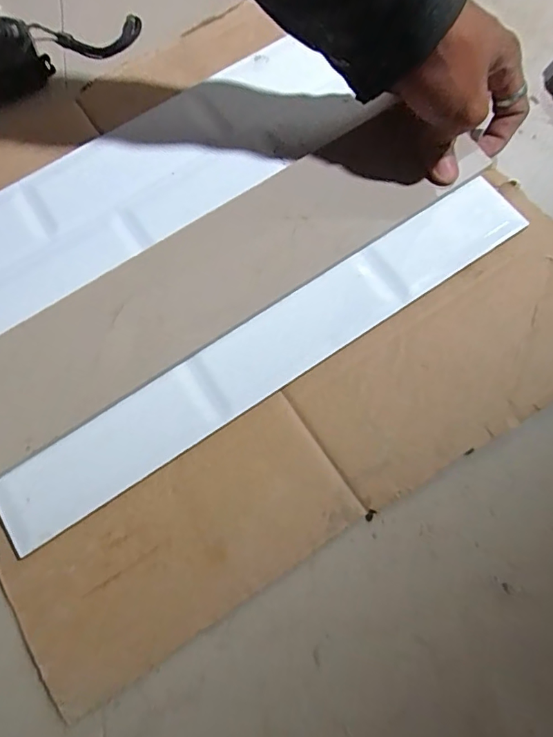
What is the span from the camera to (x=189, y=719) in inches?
10.38

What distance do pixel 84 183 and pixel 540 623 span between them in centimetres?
43.2

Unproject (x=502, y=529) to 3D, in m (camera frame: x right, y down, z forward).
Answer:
(0.134, 0.096, 0.292)

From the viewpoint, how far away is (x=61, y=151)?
0.380 metres

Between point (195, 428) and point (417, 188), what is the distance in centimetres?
23.8

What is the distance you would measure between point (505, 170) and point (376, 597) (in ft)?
1.078

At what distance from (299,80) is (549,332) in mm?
285

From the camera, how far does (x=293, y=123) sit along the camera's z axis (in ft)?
1.262

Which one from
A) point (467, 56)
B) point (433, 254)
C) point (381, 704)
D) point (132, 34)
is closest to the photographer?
point (381, 704)

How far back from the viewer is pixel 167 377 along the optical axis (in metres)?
0.312

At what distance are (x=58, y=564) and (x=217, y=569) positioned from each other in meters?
0.098

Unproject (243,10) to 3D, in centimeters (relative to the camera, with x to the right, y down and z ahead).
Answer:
(-3.1, -32.4, 42.3)

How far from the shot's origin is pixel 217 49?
0.421m

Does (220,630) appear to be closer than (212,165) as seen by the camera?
Yes

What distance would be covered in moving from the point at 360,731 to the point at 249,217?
32.7cm

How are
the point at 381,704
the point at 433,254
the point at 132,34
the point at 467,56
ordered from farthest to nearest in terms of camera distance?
the point at 132,34 > the point at 433,254 > the point at 467,56 > the point at 381,704

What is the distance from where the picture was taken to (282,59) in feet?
1.342

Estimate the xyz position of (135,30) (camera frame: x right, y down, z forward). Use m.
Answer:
(-0.132, -0.315, 0.431)

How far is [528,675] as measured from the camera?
0.269 m

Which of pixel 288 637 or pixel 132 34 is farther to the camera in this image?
pixel 132 34

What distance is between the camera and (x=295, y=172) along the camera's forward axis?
36.1cm

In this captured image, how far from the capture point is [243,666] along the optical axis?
271mm

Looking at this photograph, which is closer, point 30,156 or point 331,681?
point 331,681
